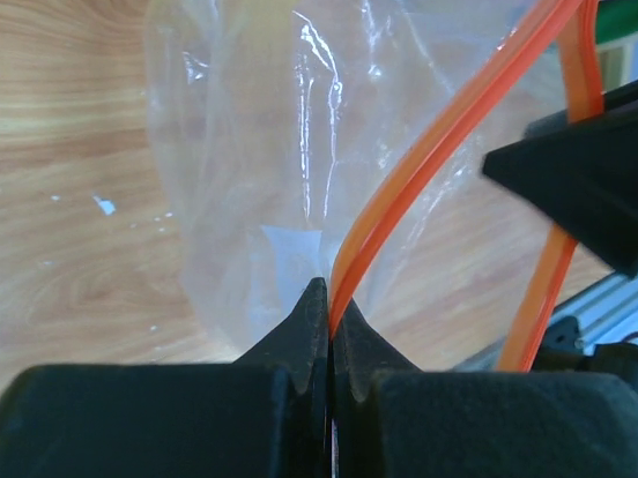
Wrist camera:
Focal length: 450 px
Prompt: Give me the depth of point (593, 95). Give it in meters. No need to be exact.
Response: Roughly 0.17 meters from the viewpoint.

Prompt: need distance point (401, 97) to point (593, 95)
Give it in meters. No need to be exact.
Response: About 0.27 meters.

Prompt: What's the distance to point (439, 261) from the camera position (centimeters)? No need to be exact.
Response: The depth is 44 centimeters.

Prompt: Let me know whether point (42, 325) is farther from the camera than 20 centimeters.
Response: yes

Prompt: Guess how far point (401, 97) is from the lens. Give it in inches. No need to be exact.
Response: Around 17 inches.

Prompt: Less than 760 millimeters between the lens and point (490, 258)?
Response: yes

